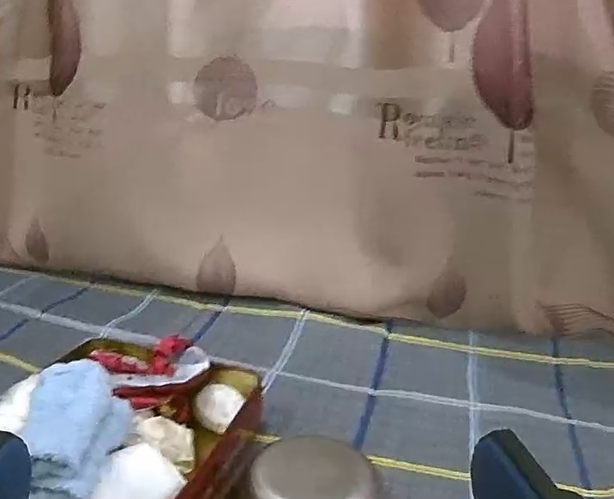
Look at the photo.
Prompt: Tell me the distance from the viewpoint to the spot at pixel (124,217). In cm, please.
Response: Approximately 65.1 cm

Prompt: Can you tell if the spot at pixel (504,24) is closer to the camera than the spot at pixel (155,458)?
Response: Nope

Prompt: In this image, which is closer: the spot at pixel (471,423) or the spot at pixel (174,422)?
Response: The spot at pixel (174,422)

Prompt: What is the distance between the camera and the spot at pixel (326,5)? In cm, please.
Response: Approximately 54.5 cm

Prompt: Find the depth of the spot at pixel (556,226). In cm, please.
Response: Approximately 57.8 cm

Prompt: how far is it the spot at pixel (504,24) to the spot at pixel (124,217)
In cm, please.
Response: Approximately 50.2 cm

